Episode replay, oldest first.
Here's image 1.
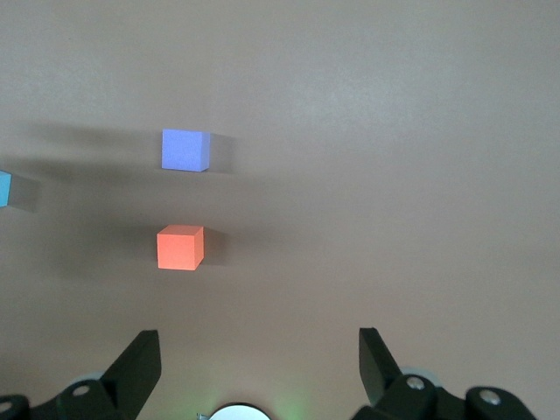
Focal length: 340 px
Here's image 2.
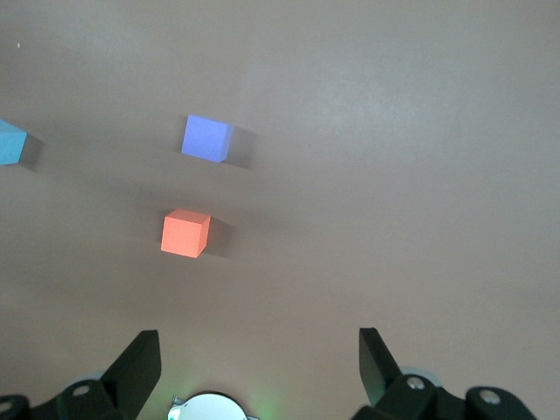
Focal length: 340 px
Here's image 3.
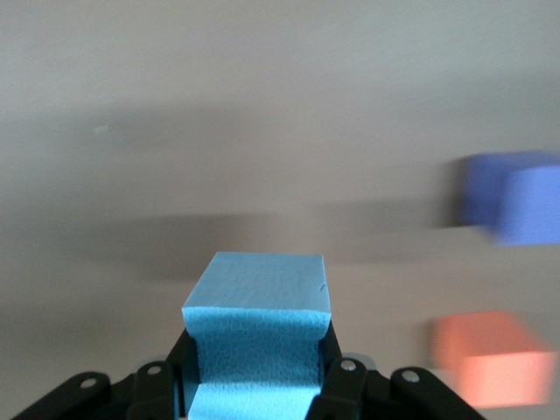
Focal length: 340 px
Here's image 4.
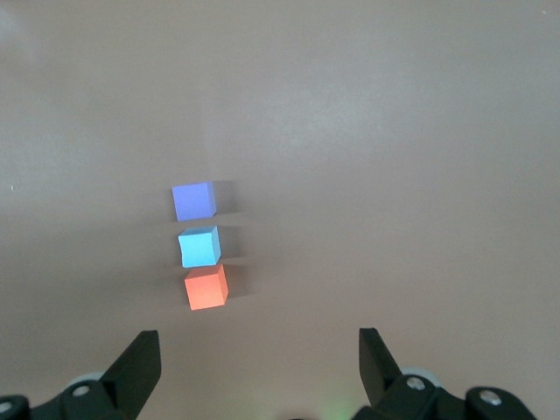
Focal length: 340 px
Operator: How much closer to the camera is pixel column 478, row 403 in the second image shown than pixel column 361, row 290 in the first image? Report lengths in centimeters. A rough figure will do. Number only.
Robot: 53
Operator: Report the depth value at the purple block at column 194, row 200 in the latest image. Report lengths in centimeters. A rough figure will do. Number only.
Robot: 58
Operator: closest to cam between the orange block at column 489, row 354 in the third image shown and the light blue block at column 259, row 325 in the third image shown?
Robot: light blue block
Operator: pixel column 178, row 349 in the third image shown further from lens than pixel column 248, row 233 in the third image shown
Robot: Nope.
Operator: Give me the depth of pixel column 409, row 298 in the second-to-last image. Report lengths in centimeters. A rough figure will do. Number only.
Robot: 34
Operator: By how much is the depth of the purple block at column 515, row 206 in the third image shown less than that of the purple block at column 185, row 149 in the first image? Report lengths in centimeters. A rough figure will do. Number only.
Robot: 27
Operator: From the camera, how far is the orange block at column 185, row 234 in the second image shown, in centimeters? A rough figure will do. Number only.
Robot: 55
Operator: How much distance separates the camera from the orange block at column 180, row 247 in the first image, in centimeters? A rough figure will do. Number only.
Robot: 55
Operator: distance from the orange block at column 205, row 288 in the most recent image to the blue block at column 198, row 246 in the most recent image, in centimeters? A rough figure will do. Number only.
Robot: 8
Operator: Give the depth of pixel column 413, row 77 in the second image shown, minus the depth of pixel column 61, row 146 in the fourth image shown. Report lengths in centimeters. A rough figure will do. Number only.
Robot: -9
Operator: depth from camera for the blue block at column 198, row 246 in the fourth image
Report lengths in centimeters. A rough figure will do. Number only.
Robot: 59
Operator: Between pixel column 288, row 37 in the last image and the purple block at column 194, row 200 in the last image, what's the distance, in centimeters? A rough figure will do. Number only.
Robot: 33
